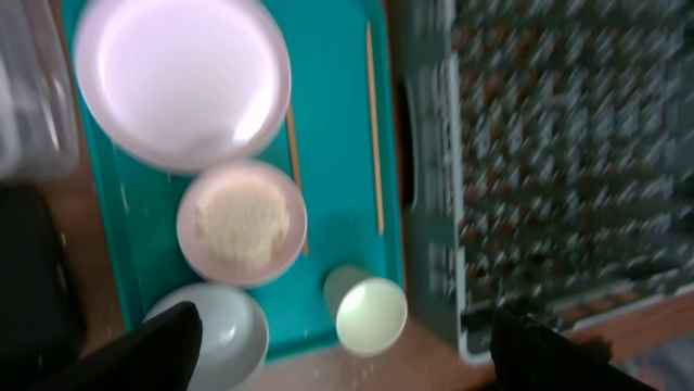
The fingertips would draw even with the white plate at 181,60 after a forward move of 29.0 cm.
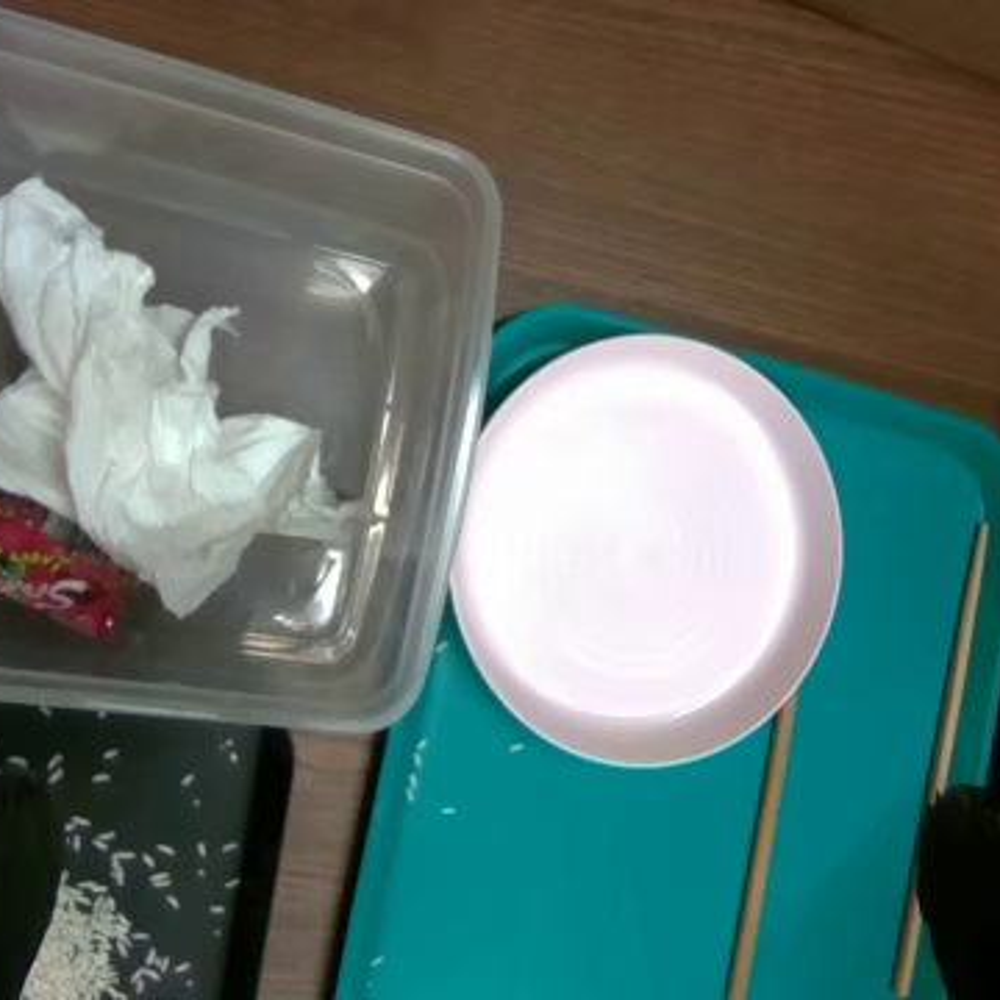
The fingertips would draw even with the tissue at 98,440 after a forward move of 20.8 cm.
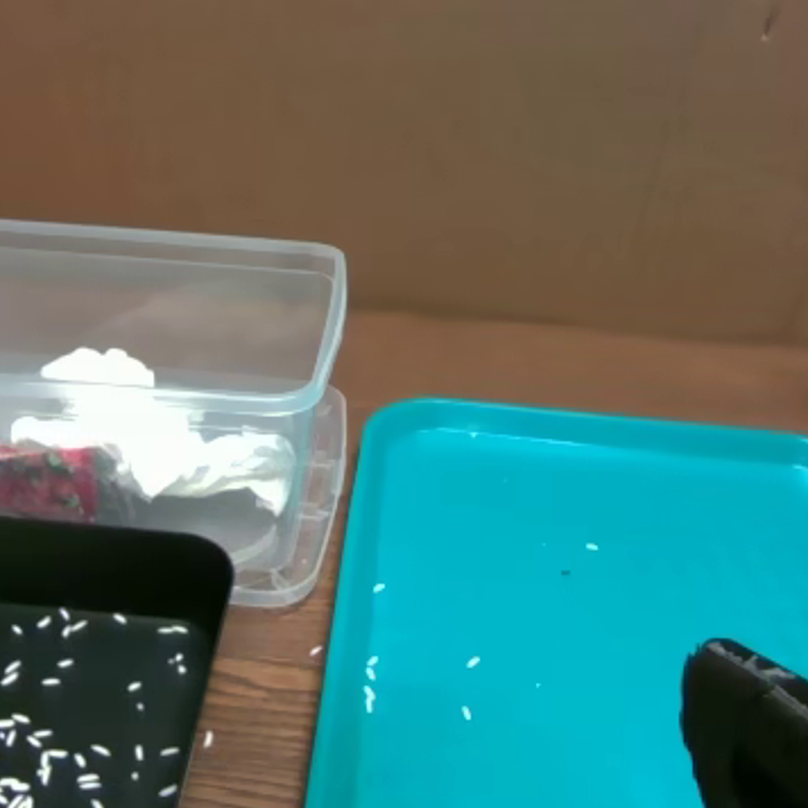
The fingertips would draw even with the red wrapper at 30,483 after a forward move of 20.4 cm.
